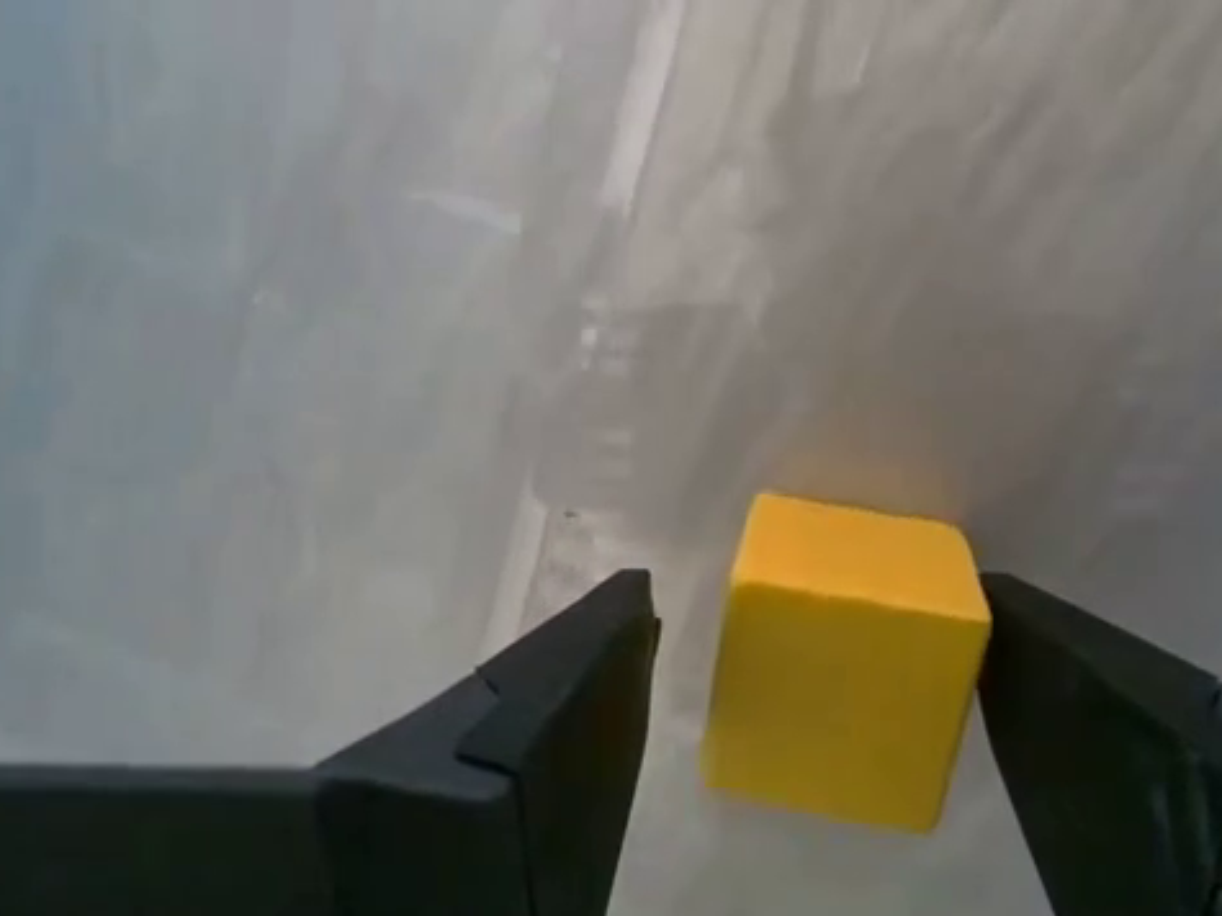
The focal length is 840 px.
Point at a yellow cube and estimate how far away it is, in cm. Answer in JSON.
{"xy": [842, 654], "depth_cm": 9.2}
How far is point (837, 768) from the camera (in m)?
0.10
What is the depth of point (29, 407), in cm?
13.5
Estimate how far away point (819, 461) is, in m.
0.12
